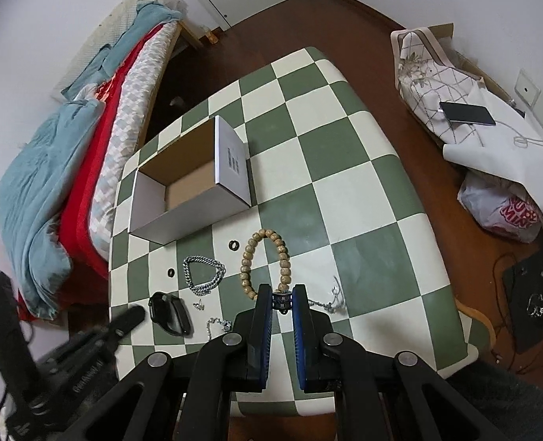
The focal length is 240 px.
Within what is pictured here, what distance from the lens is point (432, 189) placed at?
1.975ft

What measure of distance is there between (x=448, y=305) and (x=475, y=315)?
12.8cm

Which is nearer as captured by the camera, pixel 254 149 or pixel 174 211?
pixel 174 211

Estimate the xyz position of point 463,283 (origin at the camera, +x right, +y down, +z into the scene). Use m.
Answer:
(0.508, 0.163, 0.482)

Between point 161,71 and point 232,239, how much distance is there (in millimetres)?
1134

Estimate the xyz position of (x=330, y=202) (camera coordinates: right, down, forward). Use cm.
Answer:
(6.5, -2.0, 26.6)

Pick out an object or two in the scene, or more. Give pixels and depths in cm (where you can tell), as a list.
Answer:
- wooden bead bracelet [264, 262]
- open cardboard box [188, 186]: 38.3 cm
- thin silver necklace [333, 297]
- checkered table [362, 206]: 24.7 cm

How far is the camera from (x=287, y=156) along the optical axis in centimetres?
31.3

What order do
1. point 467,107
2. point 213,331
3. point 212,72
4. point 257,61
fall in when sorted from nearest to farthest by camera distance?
point 213,331 → point 467,107 → point 257,61 → point 212,72

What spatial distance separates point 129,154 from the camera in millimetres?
647

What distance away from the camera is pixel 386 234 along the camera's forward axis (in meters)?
0.23

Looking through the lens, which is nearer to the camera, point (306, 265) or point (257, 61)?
point (306, 265)

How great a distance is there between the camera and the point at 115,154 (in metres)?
0.62

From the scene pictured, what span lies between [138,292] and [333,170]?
0.37 meters

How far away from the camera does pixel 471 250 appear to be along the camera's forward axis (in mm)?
496

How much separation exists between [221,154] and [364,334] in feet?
0.82

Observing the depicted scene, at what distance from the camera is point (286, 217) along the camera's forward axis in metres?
0.28

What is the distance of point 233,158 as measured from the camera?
304 mm
